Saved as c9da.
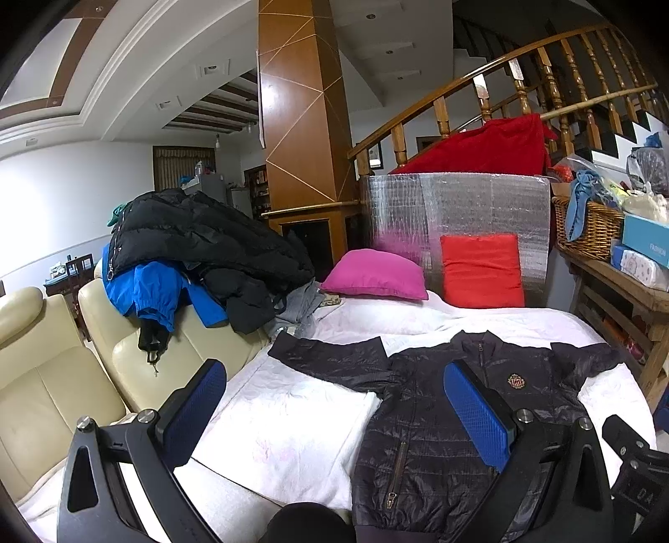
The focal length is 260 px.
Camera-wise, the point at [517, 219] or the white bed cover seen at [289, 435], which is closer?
the white bed cover seen at [289, 435]
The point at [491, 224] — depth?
about 106.2 centimetres
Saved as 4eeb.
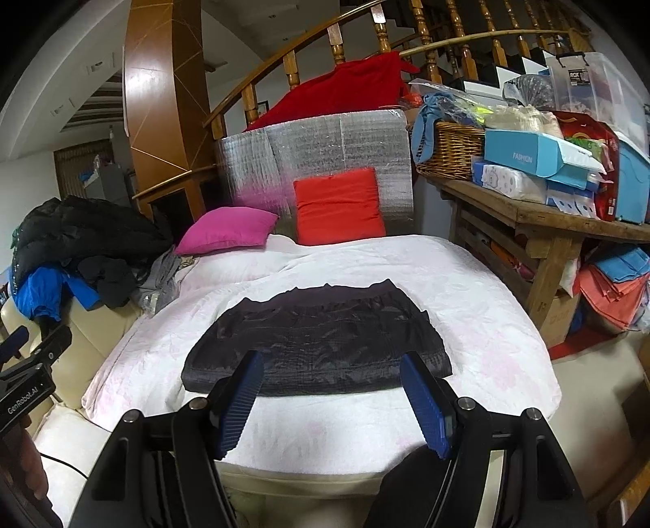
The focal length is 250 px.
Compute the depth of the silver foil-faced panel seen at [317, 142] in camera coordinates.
about 107.8 centimetres
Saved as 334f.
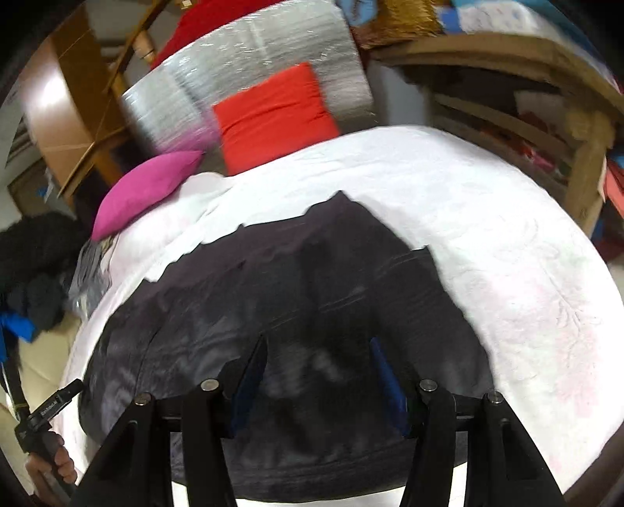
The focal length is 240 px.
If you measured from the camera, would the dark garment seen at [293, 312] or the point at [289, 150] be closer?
the dark garment seen at [293, 312]
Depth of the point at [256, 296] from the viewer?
about 18.8 centimetres
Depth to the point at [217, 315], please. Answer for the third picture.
about 18.3 centimetres
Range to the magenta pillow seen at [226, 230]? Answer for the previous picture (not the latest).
about 87.3 centimetres
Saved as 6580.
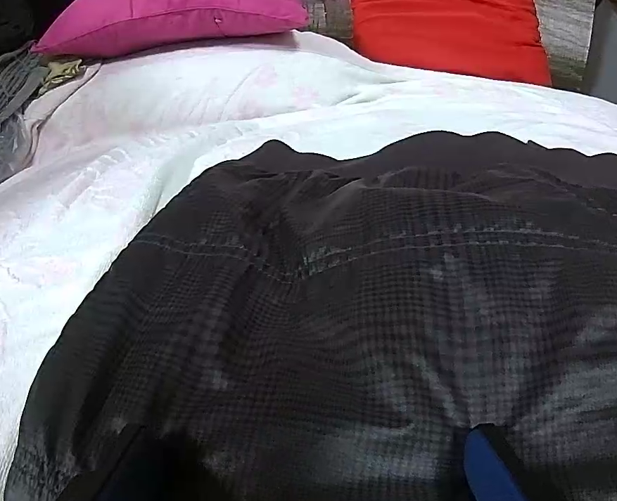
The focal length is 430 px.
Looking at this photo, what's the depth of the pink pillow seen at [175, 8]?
about 49.1 centimetres
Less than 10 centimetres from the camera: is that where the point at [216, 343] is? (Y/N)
N
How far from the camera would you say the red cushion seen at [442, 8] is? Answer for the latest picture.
about 72.1 centimetres
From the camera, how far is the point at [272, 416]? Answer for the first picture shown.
about 54.3 centimetres
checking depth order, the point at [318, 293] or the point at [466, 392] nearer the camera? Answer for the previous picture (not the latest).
the point at [466, 392]
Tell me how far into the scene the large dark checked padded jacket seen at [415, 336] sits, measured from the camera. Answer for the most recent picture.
about 12.3 centimetres
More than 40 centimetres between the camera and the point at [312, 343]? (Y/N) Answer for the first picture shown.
Y
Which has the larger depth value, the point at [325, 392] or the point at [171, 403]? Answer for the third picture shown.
the point at [325, 392]
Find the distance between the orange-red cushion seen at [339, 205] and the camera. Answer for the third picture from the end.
about 109.9 centimetres
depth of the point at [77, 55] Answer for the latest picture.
about 53.0 centimetres
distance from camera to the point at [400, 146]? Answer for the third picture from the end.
about 102.9 centimetres
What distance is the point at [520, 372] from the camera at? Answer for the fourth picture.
about 10.5 centimetres
